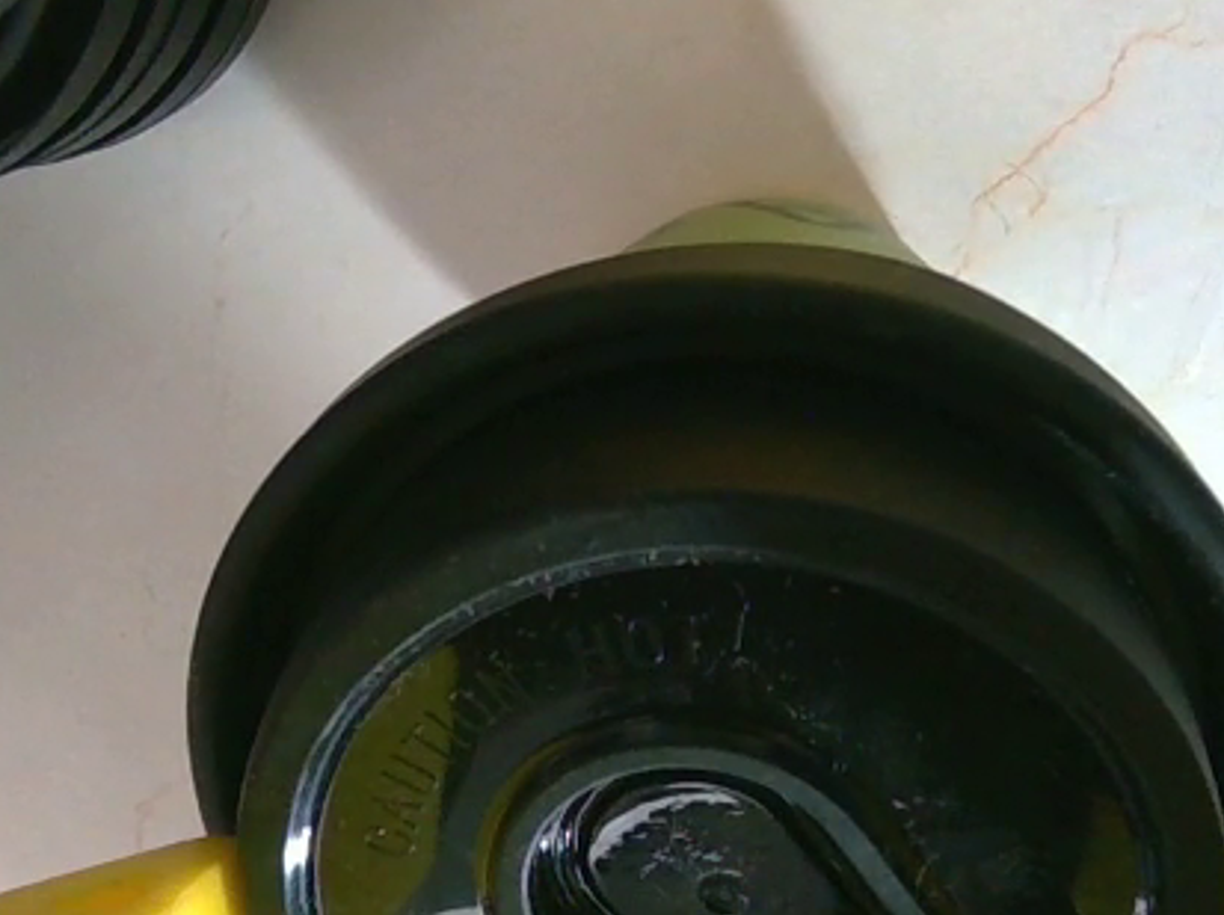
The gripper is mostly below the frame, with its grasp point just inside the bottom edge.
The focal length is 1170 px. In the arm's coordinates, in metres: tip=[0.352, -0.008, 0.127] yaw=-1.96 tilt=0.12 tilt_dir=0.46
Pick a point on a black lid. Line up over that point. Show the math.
Black lid: at (751, 676)
Where the gripper would land: (731, 898)
Gap right in the picture ~ 0.002 m
Gap up in the picture ~ 0.025 m
Picture right, in the arm's axes = (cos(yaw), sin(yaw)) = (cos(-1.96), sin(-1.96)) = (-0.379, -0.925)
Picture up, in the arm's axes = (-sin(yaw), cos(yaw)) = (0.925, -0.379)
Move = gap right * picture right + gap up * picture up = 0.002 * (-0.379, -0.925) + 0.025 * (0.925, -0.379) = (0.022, -0.011) m
Target = tip + move = (0.352, -0.008) + (0.022, -0.011) = (0.374, -0.019) m
Length of the move = sqrt(0.022**2 + (-0.011)**2) = 0.025 m
Lined up before moving (within 0.02 m)? 0.025 >= 0.02, so no
